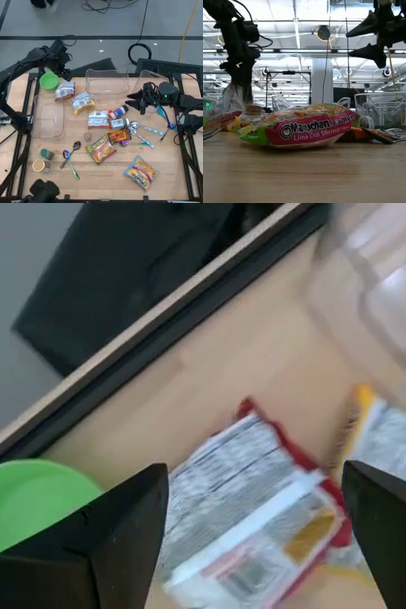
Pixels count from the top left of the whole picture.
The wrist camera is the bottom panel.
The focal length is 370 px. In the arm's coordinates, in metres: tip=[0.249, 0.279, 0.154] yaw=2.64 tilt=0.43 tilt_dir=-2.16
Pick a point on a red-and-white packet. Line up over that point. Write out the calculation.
Red-and-white packet: at (249, 502)
Spot straight below the gripper: (230, 457)
Error right in the picture ~ 0.011 m
Error up in the picture ~ -0.026 m
Picture right, in the arm's axes = (cos(yaw), sin(yaw)) = (cos(2.64), sin(2.64)) = (-0.877, 0.481)
Picture up, in the arm's axes = (-sin(yaw), cos(yaw)) = (-0.481, -0.877)
Move = error right * picture right + error up * picture up = 0.011 * (-0.877, 0.481) + (-0.026) * (-0.481, -0.877) = (0.003, 0.028) m
Goal = tip + move = (0.249, 0.279) + (0.003, 0.028) = (0.252, 0.307) m
Length of the move = sqrt(0.003**2 + 0.028**2) = 0.028 m
Lined up already (within 0.02 m)? 0.028 >= 0.02, so no
